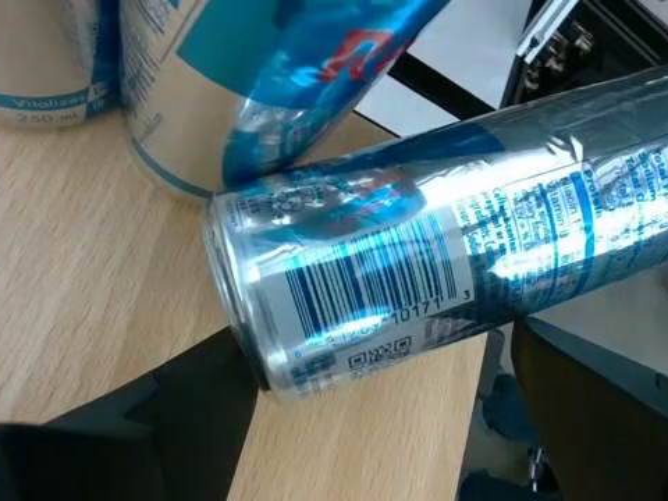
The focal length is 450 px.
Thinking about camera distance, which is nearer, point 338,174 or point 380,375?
point 338,174

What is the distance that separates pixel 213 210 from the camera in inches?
3.35

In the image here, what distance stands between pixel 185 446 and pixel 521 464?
4.538 feet

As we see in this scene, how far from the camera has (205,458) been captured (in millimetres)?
74

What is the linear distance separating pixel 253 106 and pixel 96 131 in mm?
72

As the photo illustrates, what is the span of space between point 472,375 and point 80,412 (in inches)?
5.16

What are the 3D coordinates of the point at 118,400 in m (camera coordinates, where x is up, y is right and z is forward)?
(-0.022, -0.031, 0.066)

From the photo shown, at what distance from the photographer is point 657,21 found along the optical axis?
52.5cm

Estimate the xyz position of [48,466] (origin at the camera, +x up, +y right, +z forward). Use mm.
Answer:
(-20, -26, 42)

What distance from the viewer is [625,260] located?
98 mm

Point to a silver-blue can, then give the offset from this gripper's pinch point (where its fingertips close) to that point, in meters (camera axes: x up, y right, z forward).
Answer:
[478,238], offset (0.022, 0.016, -0.022)

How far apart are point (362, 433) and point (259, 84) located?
108mm

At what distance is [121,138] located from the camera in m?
0.128

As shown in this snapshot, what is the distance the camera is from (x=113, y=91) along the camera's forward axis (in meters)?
0.119

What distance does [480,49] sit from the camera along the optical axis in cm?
42.0

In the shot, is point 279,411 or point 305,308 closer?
point 305,308

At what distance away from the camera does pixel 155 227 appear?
12.7cm
